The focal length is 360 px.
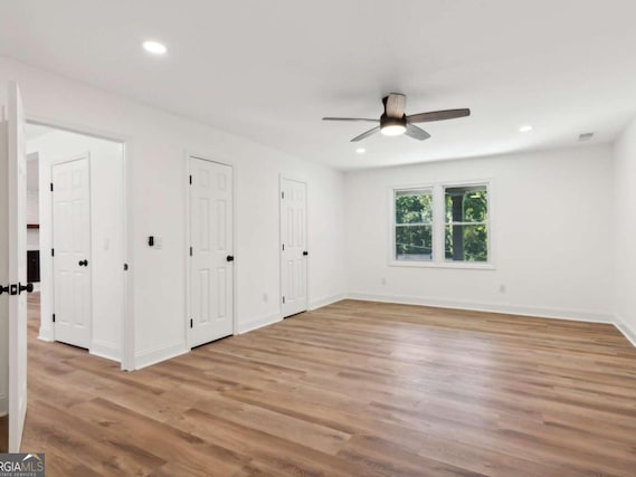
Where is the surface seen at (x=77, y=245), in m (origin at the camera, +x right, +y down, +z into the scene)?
(-2.69, 0.07, 4.13)

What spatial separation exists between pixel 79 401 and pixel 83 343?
1.50 m

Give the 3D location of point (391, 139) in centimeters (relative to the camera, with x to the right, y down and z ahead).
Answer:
(97, -131, 469)

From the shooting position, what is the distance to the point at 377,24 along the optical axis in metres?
2.19

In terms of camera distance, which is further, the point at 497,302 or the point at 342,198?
the point at 342,198

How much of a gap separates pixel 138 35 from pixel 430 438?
3147 mm

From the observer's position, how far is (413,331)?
468 cm

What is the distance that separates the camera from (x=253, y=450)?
2115 mm

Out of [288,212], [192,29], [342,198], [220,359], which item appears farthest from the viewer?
[342,198]

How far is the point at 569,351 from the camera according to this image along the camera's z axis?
3.74 metres

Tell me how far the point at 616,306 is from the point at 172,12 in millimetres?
6094

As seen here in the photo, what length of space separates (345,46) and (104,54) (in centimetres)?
171

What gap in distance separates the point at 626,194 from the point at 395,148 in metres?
2.92

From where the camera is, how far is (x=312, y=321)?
537 centimetres

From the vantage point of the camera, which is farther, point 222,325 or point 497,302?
point 497,302

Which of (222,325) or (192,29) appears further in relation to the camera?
(222,325)

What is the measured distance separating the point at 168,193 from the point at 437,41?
2.89m

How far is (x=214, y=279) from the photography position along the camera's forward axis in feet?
14.2

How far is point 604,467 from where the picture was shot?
1.85 meters

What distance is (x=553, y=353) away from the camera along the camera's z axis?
12.1 feet

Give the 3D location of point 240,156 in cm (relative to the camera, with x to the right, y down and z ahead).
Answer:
(-100, -107, 472)

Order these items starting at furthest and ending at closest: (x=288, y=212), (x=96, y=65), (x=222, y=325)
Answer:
(x=288, y=212) > (x=222, y=325) > (x=96, y=65)

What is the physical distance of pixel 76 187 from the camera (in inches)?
163
